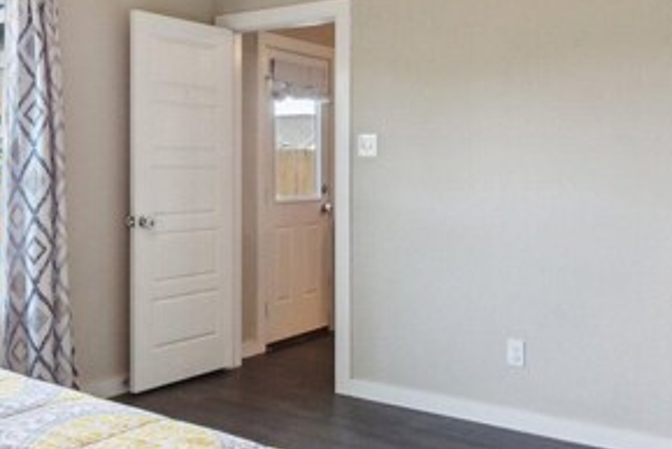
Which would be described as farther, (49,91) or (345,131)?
(345,131)

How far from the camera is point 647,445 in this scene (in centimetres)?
343

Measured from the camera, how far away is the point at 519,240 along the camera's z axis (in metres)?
3.68

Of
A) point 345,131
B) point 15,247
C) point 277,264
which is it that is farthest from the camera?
point 277,264

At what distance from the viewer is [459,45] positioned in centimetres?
377

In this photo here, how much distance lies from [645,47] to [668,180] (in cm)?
57

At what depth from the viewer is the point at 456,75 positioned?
3786mm

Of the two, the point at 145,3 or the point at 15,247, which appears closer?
the point at 15,247

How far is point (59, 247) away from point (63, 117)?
0.63 meters

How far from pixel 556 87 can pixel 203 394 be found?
236cm

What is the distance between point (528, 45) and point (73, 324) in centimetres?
256

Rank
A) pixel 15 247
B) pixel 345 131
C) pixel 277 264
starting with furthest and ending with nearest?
pixel 277 264
pixel 345 131
pixel 15 247

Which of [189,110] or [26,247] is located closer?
[26,247]

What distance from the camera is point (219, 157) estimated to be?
4.50 meters

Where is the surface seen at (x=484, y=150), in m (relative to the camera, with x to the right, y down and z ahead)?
(0.70, -0.36, 3.74)

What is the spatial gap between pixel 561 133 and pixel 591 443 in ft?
4.45

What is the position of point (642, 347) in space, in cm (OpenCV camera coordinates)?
(128, 51, 343)

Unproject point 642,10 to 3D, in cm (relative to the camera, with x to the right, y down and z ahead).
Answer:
(129, -91, 333)

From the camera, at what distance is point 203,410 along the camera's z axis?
3884 millimetres

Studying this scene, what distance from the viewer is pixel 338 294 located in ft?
13.8

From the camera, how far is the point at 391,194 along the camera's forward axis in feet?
13.1

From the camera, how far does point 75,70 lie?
147 inches

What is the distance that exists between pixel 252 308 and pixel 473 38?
2300 mm
